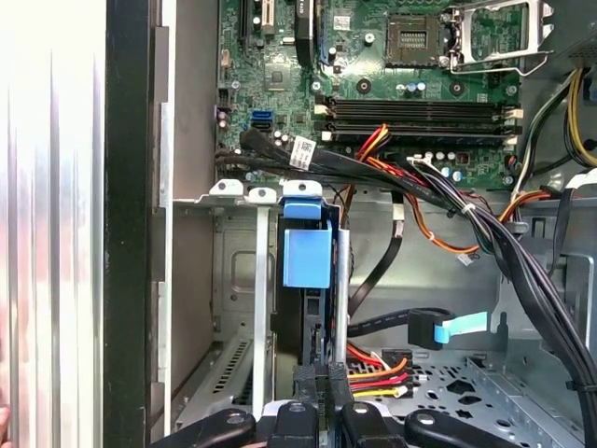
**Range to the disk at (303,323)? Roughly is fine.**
about 17 centimetres

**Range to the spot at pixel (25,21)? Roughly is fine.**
about 33 centimetres

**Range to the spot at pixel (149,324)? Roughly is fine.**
about 16 centimetres

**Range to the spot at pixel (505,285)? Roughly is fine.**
about 26 centimetres

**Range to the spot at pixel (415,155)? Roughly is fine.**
about 28 centimetres

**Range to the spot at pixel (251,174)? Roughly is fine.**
about 30 centimetres

